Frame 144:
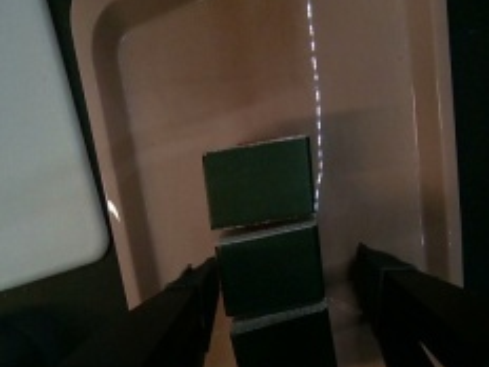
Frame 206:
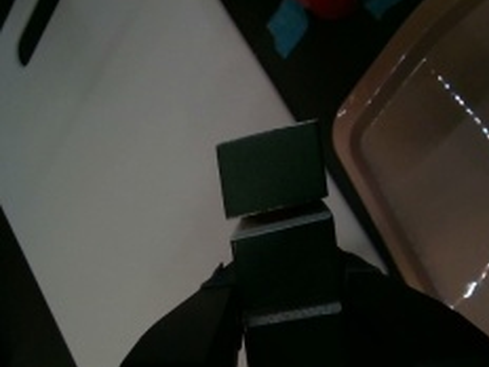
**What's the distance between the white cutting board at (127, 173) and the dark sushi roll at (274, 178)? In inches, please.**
9 inches

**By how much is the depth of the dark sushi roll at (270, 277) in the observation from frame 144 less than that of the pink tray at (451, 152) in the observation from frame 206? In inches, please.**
3 inches

